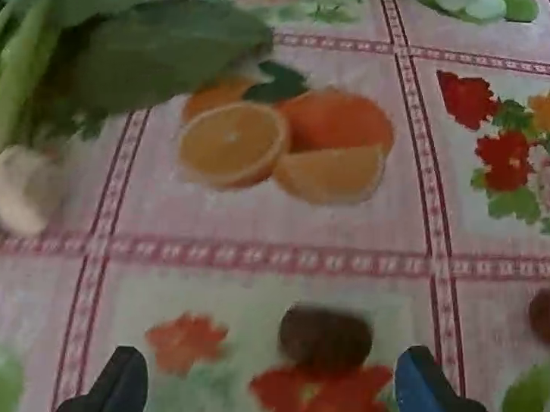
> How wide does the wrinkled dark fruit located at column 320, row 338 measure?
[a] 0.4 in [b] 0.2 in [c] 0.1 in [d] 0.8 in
[d] 0.8 in
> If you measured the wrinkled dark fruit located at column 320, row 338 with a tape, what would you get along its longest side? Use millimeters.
30 mm.
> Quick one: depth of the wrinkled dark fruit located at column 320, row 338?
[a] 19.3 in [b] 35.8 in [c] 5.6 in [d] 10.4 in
[c] 5.6 in
